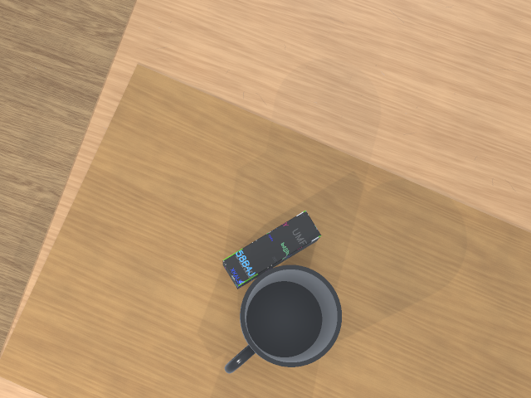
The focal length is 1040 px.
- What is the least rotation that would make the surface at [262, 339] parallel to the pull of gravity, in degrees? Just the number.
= 90
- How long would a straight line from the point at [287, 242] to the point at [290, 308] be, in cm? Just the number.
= 8
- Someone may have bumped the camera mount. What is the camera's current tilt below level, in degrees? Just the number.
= 81
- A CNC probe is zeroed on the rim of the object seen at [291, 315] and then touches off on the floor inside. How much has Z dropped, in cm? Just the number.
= 11
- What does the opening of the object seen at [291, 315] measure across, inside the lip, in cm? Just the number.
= 9
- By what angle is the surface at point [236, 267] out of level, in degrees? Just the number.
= 0
